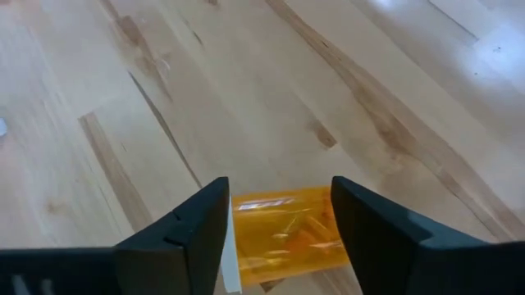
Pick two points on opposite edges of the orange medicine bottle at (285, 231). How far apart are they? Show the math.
Actual size ≈ 4.5 cm
Endpoints: (276, 192), (296, 274)
Size in pixels = √((296 - 276)² + (274 - 192)²) = 84 px
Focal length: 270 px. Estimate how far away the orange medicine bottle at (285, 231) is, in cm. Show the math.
Depth = focal length · actual size / size in pixels = 270 · 4.5 / 84 = 14.5 cm
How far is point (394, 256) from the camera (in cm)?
6.8
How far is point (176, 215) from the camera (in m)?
0.071
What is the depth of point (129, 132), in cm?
17.3
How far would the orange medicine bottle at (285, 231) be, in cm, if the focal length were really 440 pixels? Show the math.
Depth = focal length · actual size / size in pixels = 440 · 4.5 / 84 = 23.6 cm
